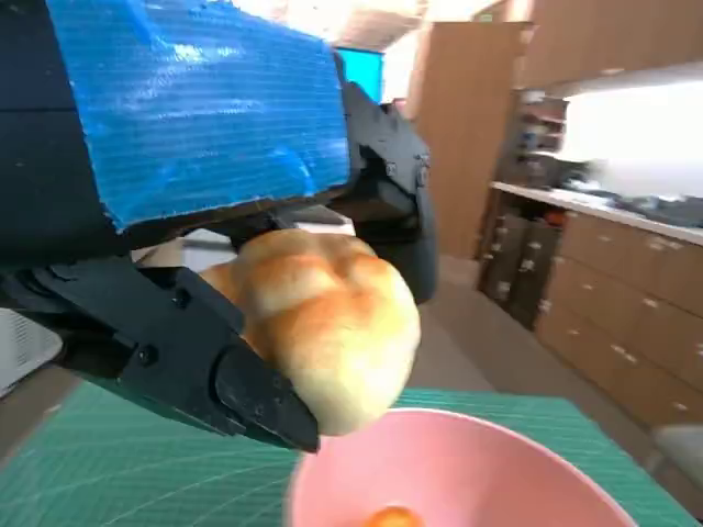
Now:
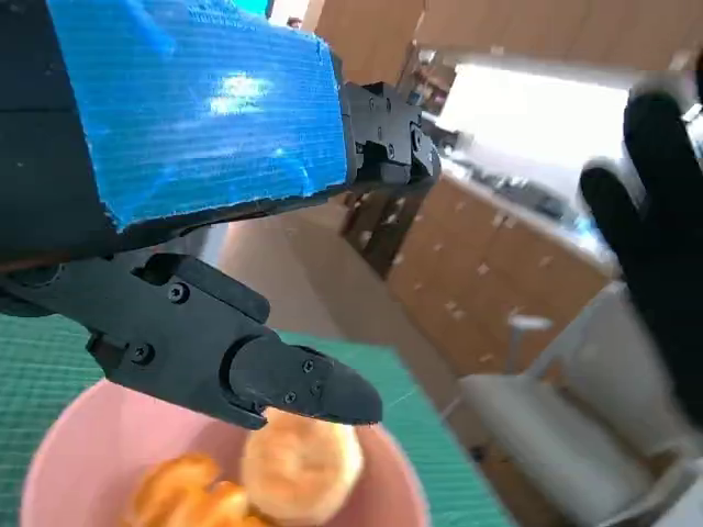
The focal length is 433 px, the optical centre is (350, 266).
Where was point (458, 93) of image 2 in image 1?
[576, 124]
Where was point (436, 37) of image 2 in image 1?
[540, 77]
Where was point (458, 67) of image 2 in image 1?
[570, 98]
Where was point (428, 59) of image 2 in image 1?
[538, 99]
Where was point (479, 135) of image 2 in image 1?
[612, 160]
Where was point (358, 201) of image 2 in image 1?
[490, 253]
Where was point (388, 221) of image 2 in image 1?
[524, 267]
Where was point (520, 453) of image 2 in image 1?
out of view
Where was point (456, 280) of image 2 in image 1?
[619, 320]
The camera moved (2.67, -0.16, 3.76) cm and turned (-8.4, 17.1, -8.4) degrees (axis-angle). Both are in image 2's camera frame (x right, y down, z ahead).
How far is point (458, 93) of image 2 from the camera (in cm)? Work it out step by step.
Same point in image 1: (576, 124)
Lens distortion: small
With the camera's turn undone = (576, 124) rotated by (8.4, -17.1, 8.4) degrees = (458, 94)
Parallax in y = 94 - 93 = 1 px, too small to triangulate
Depth by eye ≈ 282.2 cm
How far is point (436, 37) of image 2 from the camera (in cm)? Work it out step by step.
Same point in image 1: (540, 77)
Lens distortion: small
With the camera's turn undone = (540, 77) rotated by (8.4, -17.1, 8.4) degrees = (437, 38)
Parallax in x = 437 - 436 = 1 px, too small to triangulate
Depth by eye ≈ 282.2 cm
